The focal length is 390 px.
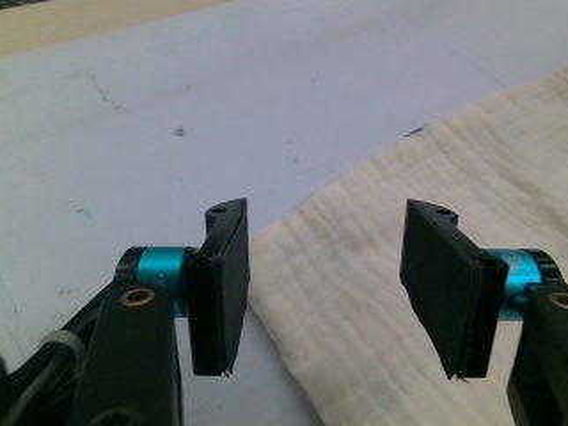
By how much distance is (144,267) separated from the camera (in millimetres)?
79

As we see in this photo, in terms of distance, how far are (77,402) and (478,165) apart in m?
0.207

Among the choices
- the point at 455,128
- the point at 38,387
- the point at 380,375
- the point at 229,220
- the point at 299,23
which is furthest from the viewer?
the point at 299,23

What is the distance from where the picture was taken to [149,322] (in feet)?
0.206

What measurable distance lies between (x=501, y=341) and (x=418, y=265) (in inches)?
3.16

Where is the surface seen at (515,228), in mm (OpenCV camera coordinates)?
(112, 7, 183)

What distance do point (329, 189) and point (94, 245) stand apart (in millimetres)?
104

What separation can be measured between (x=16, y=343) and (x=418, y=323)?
0.146 m

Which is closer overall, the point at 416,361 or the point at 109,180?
the point at 416,361

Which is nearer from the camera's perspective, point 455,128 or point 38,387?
point 38,387

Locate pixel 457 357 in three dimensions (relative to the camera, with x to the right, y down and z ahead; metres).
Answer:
(0.035, 0.029, 0.077)

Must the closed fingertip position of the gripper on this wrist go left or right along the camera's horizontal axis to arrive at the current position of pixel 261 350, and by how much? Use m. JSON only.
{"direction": "left", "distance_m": 0.019}

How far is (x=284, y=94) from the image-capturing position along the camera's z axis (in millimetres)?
216

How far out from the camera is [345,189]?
184 millimetres

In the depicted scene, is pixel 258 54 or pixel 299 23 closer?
pixel 258 54

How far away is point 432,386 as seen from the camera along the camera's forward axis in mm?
140

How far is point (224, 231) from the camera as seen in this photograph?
0.086 meters

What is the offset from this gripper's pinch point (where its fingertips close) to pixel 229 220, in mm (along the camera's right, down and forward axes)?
(-24, -6, -22)

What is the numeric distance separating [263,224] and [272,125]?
0.061 meters

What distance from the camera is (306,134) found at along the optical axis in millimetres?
201

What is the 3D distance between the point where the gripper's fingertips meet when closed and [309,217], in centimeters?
6.0

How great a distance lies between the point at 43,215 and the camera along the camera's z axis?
0.525 ft

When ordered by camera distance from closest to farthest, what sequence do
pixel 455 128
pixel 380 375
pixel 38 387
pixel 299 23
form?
pixel 38 387 → pixel 380 375 → pixel 455 128 → pixel 299 23

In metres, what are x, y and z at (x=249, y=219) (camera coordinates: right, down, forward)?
(-0.015, 0.003, 0.170)

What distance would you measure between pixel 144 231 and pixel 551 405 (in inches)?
5.66

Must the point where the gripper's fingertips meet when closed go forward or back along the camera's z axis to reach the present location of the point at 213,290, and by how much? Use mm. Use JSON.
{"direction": "back", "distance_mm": 39}

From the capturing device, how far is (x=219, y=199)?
0.569ft
